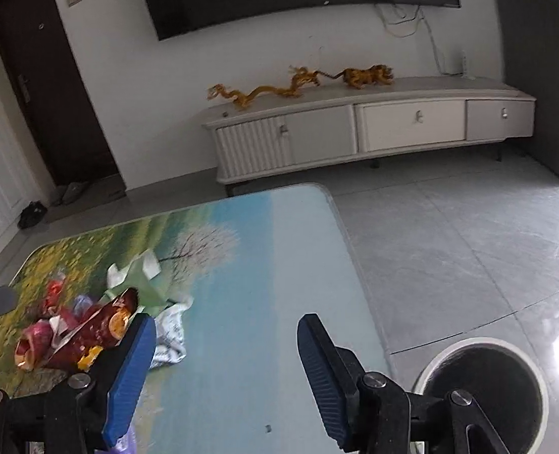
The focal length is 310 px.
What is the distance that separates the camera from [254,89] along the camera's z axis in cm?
139.2

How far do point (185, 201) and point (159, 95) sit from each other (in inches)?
22.42

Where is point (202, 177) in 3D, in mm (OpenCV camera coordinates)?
(-412, -273, 1630)

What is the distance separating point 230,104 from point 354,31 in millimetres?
736

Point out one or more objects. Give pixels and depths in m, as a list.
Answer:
- round white-rimmed bin (479,340): 0.411 m

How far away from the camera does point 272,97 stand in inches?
52.52

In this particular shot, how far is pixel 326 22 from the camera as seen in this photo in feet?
4.090

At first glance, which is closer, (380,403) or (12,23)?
(380,403)

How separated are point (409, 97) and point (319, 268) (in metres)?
1.203

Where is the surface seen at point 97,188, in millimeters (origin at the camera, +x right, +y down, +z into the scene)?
(-1352, -310, 2034)

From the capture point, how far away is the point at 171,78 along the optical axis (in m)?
1.320

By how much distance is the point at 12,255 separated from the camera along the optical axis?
149.5 centimetres

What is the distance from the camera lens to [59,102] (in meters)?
1.796

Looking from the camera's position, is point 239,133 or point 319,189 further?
point 239,133

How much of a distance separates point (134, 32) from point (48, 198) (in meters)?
1.662

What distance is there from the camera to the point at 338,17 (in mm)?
1239

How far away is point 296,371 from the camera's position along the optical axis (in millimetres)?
239

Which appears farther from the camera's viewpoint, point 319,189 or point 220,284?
point 319,189
